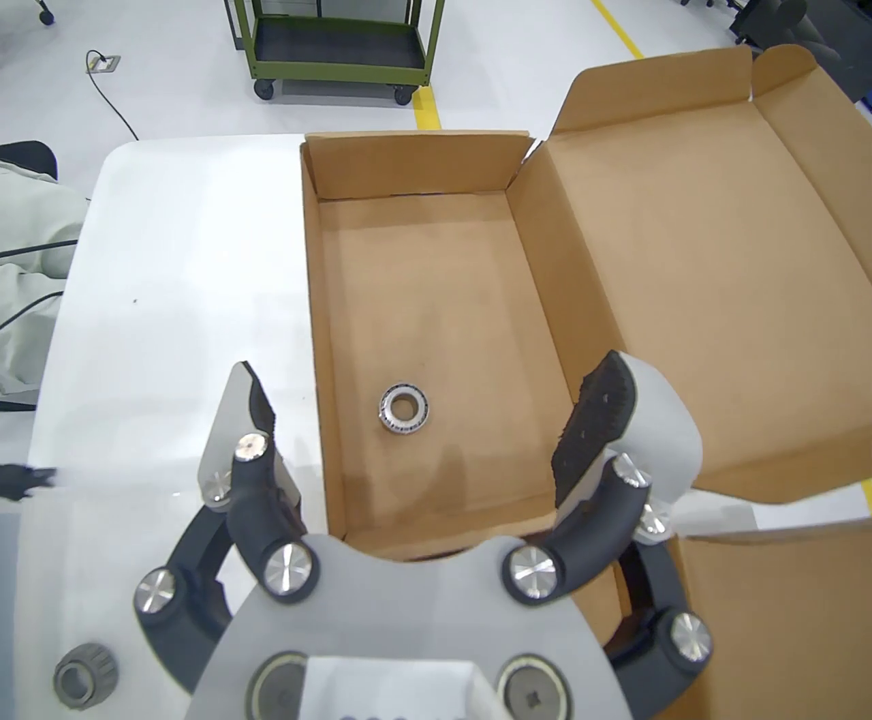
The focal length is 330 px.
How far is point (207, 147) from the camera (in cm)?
33.0
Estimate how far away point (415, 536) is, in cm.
18.8
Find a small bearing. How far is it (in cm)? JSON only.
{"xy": [404, 391], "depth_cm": 25.0}
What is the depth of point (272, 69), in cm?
106.1
